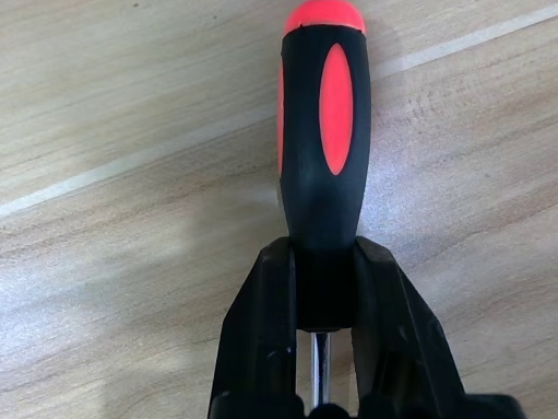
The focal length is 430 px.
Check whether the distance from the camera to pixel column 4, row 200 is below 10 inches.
Yes.
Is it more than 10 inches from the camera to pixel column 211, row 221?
No.
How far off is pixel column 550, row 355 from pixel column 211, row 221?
Around 4.0 inches, point to point.
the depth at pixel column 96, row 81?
Estimated at 4.9 inches.
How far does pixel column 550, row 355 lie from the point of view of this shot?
4.5 inches, roughly.
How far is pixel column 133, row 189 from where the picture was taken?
About 4.8 inches.
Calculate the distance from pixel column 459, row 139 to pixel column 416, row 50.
Around 1.1 inches.
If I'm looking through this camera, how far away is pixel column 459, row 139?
Looks like 4.7 inches.
